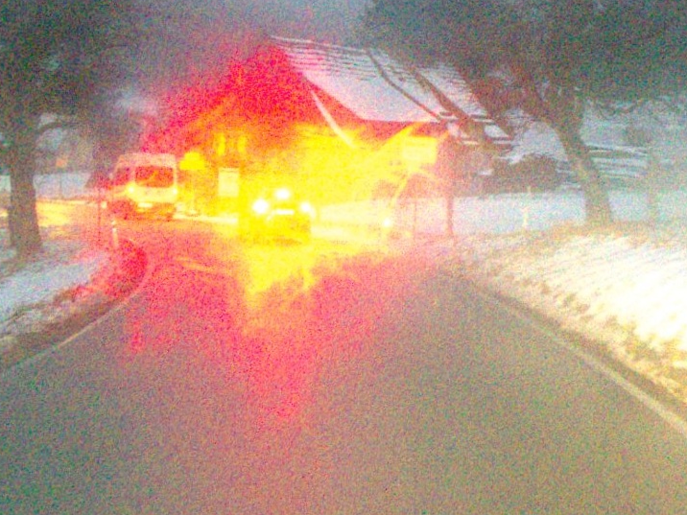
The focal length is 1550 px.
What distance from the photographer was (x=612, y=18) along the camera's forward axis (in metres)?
27.1

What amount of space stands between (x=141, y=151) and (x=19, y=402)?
61515 mm

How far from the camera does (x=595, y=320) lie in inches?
697

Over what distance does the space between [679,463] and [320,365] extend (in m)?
6.10

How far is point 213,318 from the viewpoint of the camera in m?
20.4

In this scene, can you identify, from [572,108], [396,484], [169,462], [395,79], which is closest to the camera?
[396,484]

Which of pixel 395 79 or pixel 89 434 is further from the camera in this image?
pixel 395 79

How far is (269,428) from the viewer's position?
1059cm

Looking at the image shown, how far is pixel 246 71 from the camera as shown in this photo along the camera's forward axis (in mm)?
77169

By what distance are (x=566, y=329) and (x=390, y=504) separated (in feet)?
35.4

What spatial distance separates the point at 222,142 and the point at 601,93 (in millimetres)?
46039

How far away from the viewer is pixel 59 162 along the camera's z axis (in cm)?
4473

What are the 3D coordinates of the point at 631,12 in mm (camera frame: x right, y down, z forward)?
(5020, -4076, 26637)

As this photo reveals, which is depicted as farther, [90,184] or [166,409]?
[90,184]

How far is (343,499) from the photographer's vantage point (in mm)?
8067

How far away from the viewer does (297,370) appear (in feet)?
46.5

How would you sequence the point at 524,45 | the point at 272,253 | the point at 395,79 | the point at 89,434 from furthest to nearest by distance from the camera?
the point at 272,253 > the point at 395,79 > the point at 524,45 > the point at 89,434

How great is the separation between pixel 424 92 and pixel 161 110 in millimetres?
34921

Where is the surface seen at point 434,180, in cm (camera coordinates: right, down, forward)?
(239, -192, 4079)

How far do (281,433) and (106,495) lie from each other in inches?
86.4

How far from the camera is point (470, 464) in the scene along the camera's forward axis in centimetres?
899

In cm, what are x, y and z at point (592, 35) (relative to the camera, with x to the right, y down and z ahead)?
(477, -407, 2943)

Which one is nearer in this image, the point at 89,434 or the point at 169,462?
the point at 169,462
